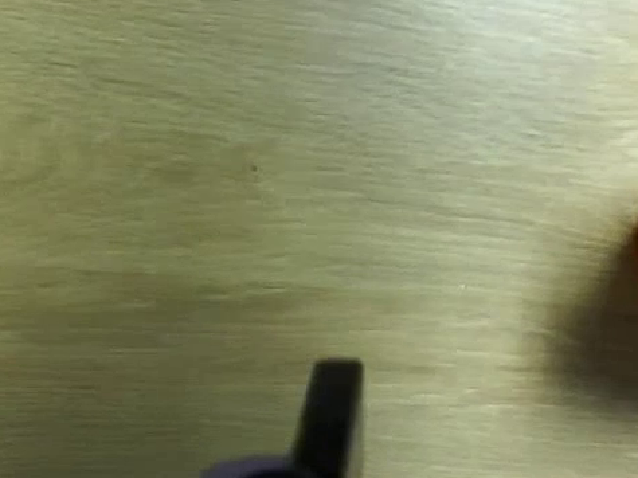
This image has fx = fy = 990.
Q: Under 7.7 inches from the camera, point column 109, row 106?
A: no
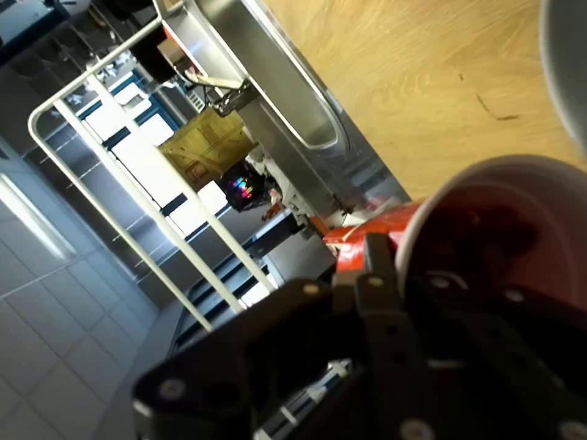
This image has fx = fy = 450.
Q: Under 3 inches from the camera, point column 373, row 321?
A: no
